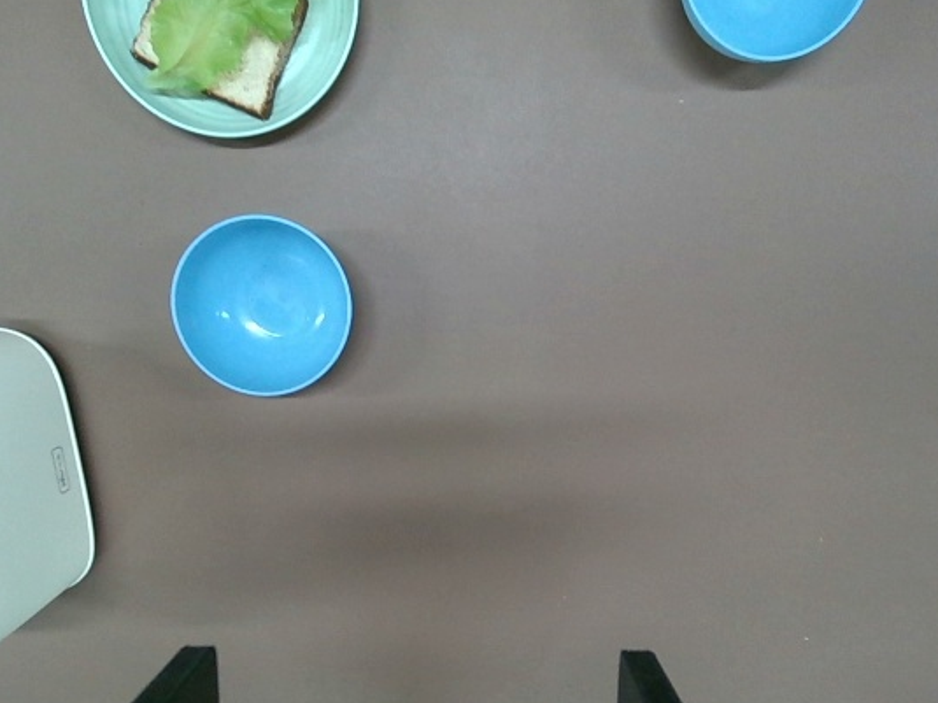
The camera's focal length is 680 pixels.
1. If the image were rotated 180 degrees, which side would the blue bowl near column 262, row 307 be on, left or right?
right
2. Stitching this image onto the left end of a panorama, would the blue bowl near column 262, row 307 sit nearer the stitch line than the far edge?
no
